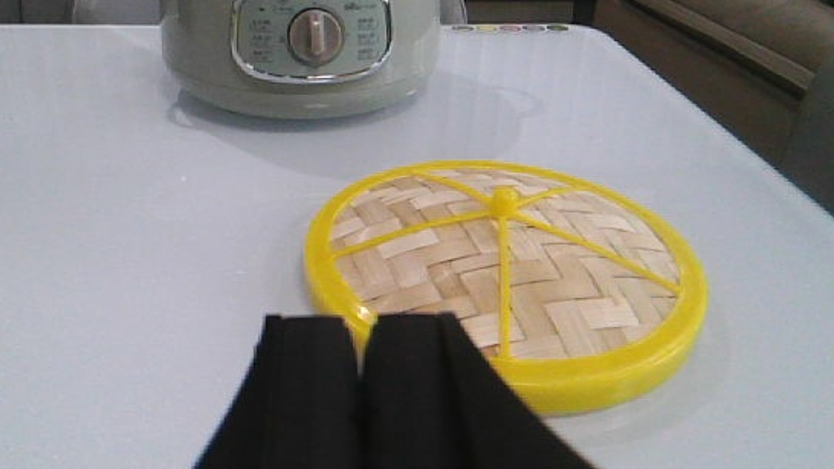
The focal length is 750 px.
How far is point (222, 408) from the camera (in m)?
0.340
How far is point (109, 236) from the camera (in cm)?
46.2
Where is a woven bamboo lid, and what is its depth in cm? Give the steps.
Pixel: (568, 283)
Edges: (326, 206), (690, 343)
Span in the image = sqrt((690 - 326)**2 + (343 - 206)**2) = 389 px
Real span ~ 21.2 cm
Distance from the camera = focal length * real span / span in the image = 750 * 21.2 / 389 = 40.9 cm
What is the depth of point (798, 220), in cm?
50.4
